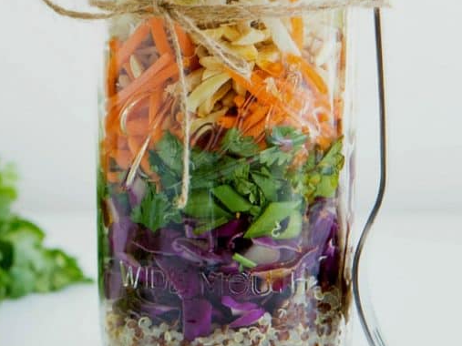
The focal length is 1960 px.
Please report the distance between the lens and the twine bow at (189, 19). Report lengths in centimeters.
60cm

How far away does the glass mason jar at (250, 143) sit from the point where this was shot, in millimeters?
610mm

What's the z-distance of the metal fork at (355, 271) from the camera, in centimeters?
64cm

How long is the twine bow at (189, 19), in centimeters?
11cm

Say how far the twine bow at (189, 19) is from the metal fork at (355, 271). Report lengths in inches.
4in

